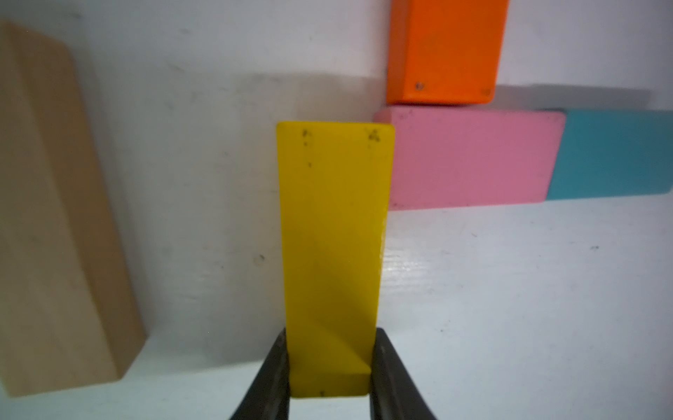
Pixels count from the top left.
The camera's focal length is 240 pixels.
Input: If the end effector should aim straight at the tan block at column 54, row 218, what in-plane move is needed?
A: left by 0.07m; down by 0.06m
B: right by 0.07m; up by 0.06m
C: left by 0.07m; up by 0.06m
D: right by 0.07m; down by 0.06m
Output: C
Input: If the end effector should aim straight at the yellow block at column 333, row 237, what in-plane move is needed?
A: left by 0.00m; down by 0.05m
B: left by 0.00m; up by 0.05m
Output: B
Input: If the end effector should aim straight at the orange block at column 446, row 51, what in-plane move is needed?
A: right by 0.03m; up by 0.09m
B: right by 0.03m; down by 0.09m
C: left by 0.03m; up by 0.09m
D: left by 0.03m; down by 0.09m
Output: A
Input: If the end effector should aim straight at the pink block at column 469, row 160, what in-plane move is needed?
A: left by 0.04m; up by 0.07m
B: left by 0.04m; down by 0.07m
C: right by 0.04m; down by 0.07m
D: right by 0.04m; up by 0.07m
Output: D
